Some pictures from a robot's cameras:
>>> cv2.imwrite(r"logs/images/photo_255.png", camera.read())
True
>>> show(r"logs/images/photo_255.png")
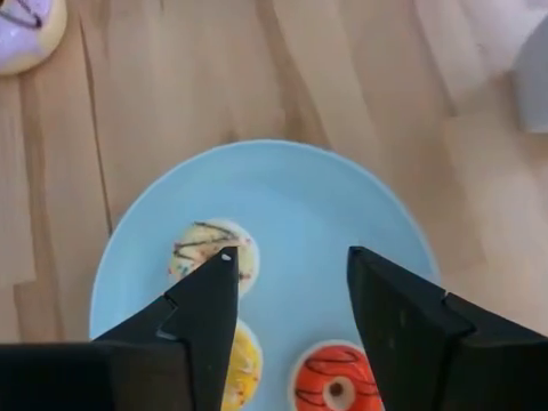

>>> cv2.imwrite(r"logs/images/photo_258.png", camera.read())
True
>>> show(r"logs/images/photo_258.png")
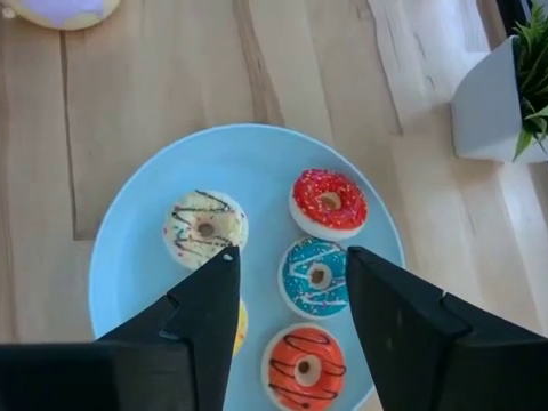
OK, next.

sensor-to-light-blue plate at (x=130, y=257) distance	21 centimetres
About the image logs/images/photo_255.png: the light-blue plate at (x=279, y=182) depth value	23 centimetres
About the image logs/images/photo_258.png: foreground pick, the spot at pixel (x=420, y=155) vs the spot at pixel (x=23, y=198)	the spot at pixel (x=23, y=198)
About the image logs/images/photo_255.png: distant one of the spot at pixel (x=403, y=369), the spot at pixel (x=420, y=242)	the spot at pixel (x=420, y=242)
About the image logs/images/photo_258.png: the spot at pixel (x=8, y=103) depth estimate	22 centimetres
